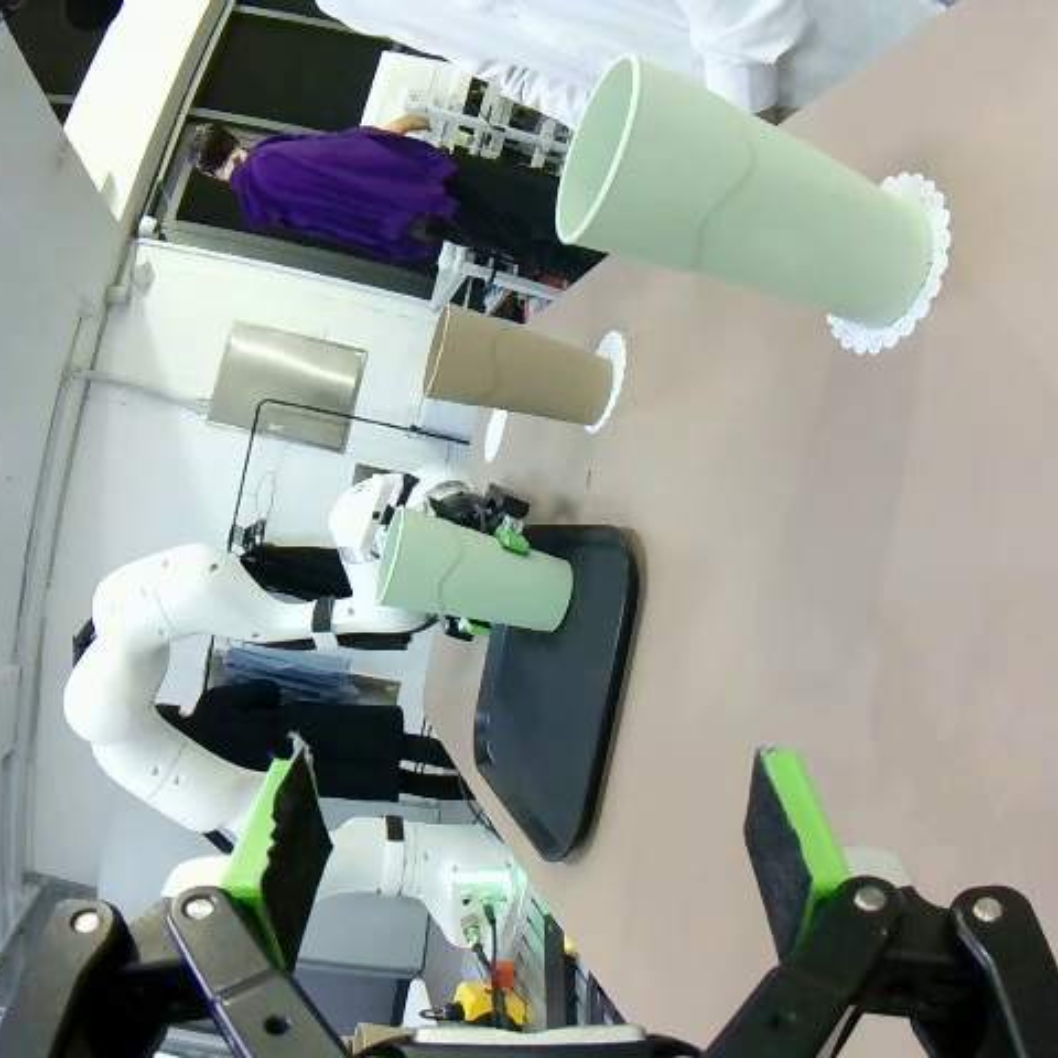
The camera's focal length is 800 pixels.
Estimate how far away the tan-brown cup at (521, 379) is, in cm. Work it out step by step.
Physical size ≈ 7.3 cm
Edge pixels: (516, 413), (529, 330)
Apparent size = sqrt((529 - 516)^2 + (413 - 330)^2) = 84 px
Depth = focal length * physical size / apparent size = 800 * 7.3 / 84 = 69.5 cm
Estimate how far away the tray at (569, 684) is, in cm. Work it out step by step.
Physical size ≈ 26.7 cm
Edge pixels: (523, 831), (584, 526)
Apparent size = sqrt((584 - 523)^2 + (831 - 526)^2) = 311 px
Depth = focal length * physical size / apparent size = 800 * 26.7 / 311 = 68.7 cm
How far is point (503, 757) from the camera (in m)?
0.774
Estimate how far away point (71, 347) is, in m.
3.899
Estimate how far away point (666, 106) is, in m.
0.264
